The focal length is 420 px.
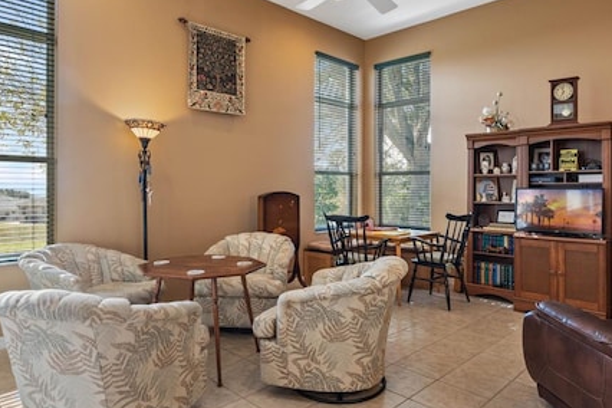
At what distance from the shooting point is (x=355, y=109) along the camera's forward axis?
22.0 ft

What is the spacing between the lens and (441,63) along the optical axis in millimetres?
5880

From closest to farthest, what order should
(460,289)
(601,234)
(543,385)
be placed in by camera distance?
(543,385)
(601,234)
(460,289)

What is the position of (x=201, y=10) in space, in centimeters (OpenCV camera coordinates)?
(-118, -220, 479)

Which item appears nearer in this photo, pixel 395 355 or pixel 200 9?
pixel 395 355

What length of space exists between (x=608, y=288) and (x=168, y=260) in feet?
13.6

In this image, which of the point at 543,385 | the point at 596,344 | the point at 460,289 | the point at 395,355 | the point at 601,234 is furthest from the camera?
the point at 460,289

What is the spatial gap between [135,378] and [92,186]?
2484 millimetres

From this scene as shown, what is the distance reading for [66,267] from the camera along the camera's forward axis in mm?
3514

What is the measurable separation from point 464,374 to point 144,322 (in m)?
2.30

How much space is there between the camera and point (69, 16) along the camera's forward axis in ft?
12.6

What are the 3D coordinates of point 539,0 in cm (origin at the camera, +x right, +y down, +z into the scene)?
(280, -244, 504)

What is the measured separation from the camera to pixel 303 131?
592 centimetres

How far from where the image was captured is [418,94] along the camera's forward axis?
6.18 meters

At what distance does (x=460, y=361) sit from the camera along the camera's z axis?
333cm

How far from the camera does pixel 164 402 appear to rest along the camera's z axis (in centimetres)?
221

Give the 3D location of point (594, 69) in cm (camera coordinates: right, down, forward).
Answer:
(319, -149, 467)

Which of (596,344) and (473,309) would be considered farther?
(473,309)

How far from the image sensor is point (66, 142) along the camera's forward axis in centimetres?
383

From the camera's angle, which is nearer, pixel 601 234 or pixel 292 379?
pixel 292 379

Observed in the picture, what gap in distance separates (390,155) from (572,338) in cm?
456

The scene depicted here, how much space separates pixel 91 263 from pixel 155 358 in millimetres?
1930

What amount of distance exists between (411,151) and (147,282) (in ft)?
13.7
